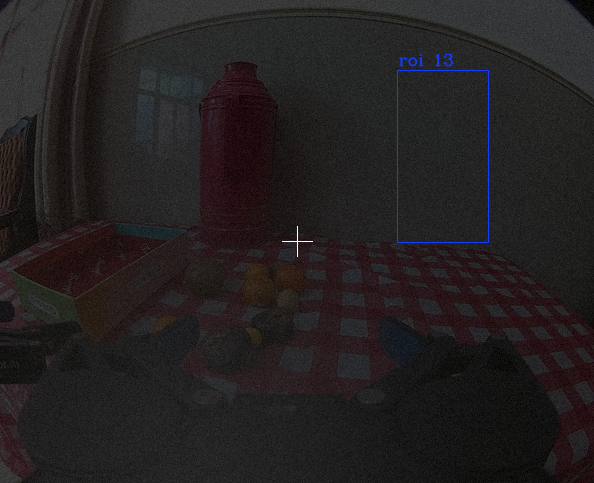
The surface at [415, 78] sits 48 centimeters from the camera.
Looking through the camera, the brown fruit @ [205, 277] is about 33 centimeters away.
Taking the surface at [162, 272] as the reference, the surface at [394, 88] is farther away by 15 centimeters.
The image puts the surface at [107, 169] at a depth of 67 centimeters.
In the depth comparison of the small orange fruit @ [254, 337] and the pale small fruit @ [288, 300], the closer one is the small orange fruit.
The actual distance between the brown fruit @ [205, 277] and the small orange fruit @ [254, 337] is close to 12 centimeters.
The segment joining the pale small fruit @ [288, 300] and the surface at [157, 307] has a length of 16 centimeters.
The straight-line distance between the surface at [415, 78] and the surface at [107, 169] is 86 centimeters.
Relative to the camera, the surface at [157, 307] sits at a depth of 30 centimeters.
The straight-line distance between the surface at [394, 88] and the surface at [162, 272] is 58 centimeters.
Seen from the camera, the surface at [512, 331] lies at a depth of 26 centimeters.
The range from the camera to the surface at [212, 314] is 30 centimeters.
